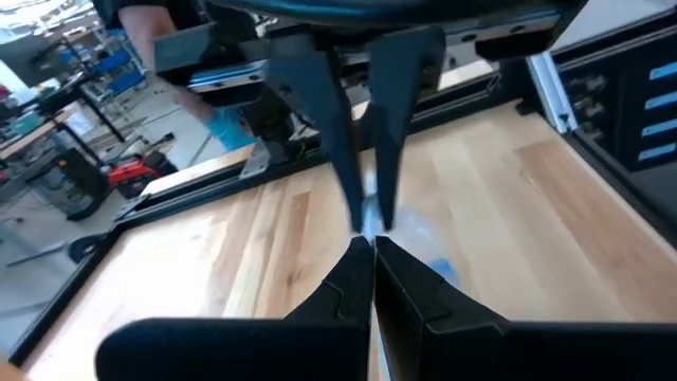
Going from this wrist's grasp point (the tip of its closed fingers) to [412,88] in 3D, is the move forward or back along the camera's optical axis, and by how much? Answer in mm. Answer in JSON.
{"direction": "forward", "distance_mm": 29}

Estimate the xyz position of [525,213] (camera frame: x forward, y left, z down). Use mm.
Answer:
(330, -179, 19)

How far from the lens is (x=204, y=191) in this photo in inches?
23.86

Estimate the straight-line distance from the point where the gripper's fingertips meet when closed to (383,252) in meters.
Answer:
0.018

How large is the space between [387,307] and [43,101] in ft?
14.222

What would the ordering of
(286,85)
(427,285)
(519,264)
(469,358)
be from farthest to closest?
1. (519,264)
2. (286,85)
3. (427,285)
4. (469,358)

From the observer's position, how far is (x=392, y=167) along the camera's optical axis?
5.71 inches

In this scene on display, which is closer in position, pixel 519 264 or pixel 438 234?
pixel 519 264

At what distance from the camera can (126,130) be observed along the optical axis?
427.2cm

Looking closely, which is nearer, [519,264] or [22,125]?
[519,264]

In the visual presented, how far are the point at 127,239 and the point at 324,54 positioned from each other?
632 millimetres

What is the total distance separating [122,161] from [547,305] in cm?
305.6

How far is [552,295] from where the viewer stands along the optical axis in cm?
26.2

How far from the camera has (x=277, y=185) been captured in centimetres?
56.2

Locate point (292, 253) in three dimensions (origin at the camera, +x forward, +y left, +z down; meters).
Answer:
(0.418, 0.059, 0.073)

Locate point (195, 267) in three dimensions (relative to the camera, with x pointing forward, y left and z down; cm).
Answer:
(47.4, 20.2, 10.3)

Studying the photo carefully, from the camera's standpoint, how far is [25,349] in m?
0.472

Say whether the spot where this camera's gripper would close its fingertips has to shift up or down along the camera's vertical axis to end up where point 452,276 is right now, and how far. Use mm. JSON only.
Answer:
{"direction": "down", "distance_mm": 56}

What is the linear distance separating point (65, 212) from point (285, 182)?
3736mm

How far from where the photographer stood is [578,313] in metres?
0.245

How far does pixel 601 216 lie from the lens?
295mm

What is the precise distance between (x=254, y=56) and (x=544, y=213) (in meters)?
0.296

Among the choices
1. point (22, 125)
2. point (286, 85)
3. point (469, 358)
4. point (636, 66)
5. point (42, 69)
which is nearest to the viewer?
point (469, 358)

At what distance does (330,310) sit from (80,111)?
499.1 cm

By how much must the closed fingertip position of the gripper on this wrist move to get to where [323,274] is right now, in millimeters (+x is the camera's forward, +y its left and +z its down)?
(263, 29, 69)

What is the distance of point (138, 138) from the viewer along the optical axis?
159.99 inches

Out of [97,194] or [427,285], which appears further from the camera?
[97,194]
